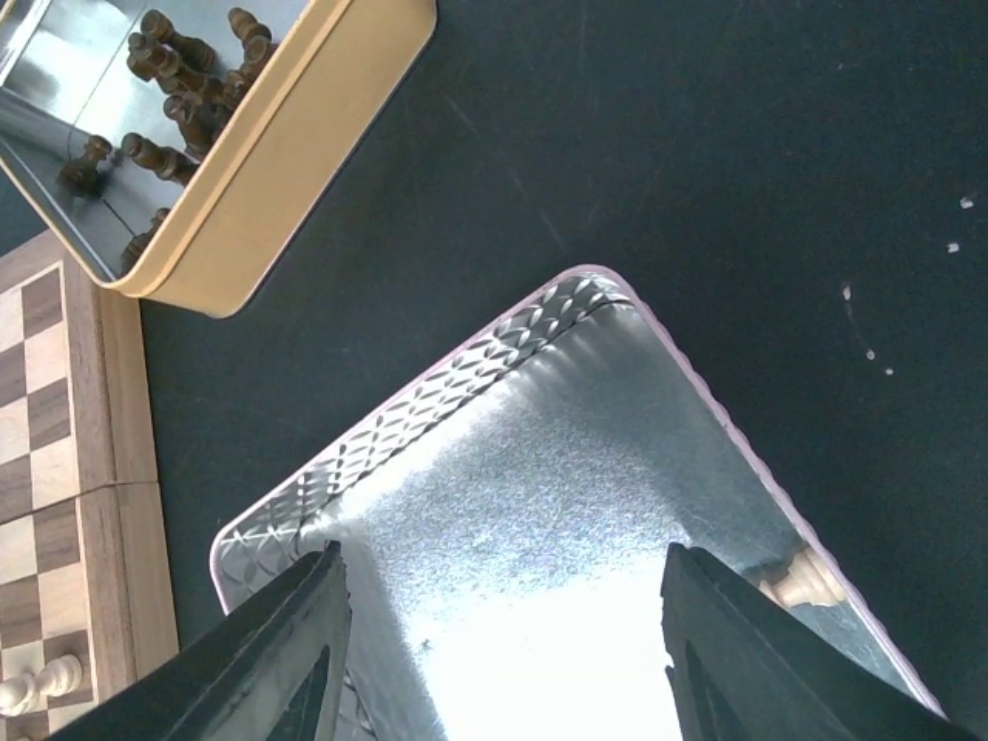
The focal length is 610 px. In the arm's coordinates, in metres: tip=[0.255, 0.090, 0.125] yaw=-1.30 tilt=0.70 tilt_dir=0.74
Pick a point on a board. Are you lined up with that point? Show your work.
Board: pixel (84, 556)
Where the gripper would land if it went straight down: (628, 523)
Offset right in the image ≈ -0.237 m
Offset up in the image ≈ -0.020 m
Image right, in the arm's axes = (cos(yaw), sin(yaw)) = (cos(-1.30), sin(-1.30)) = (0.267, -0.964)
Image up, in the arm's axes = (-sin(yaw), cos(yaw)) = (0.964, 0.267)
Move = offset right × image right + offset up × image up = -0.237 × (0.267, -0.964) + (-0.020) × (0.964, 0.267) = (-0.083, 0.223) m
New position = tip + move = (0.255, 0.090) + (-0.083, 0.223) = (0.172, 0.313) m
Length of the move = √((-0.083)² + 0.223²) = 0.238 m
Lined up (within 0.02 m)? 0.238 ≥ 0.02, so no
